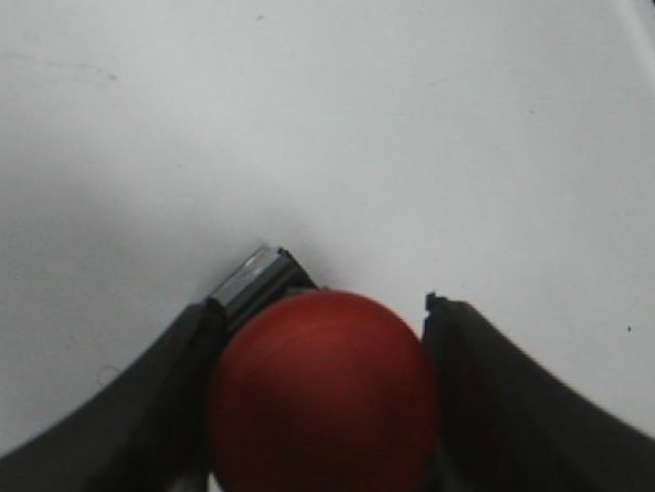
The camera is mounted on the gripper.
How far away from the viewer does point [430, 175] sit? 19.8cm
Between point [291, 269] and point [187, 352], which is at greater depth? point [291, 269]
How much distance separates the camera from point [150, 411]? 8.4cm
